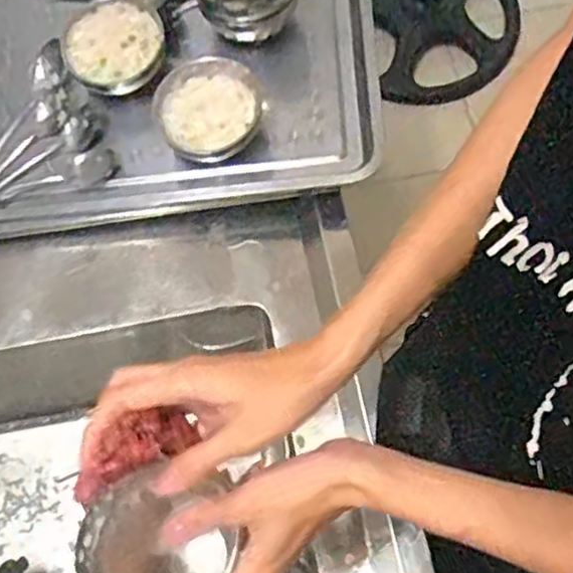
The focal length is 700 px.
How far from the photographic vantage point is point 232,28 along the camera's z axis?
0.787 m

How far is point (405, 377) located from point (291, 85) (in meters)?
0.364

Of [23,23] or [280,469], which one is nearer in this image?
[280,469]

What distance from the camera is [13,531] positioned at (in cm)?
90.9

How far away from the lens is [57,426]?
0.967m

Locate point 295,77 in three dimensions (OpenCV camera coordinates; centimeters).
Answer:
(0.8, -22.2, 79.7)

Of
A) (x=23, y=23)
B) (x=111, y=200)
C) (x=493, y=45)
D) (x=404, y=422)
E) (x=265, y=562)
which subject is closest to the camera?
(x=265, y=562)

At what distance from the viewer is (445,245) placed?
43.0 cm

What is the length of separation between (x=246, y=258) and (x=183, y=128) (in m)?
0.147

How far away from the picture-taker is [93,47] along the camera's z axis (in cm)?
77.6

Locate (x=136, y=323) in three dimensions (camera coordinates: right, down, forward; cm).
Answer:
(-15.8, 4.1, 73.6)

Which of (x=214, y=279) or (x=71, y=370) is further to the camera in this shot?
(x=71, y=370)

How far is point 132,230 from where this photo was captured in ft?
2.604

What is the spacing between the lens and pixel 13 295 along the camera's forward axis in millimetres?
758

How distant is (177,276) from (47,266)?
0.144 meters

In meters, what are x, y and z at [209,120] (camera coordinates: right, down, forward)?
(-0.080, -0.167, 0.746)

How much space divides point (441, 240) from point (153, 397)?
0.196 m

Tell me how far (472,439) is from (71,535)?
1.994ft

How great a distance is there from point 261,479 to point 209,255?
0.394 m

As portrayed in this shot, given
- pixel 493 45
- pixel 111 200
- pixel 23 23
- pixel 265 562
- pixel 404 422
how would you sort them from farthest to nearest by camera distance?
pixel 493 45 → pixel 23 23 → pixel 111 200 → pixel 404 422 → pixel 265 562

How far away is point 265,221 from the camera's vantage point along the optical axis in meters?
0.815

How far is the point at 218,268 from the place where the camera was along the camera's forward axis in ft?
2.511

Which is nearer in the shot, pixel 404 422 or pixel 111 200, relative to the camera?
pixel 404 422
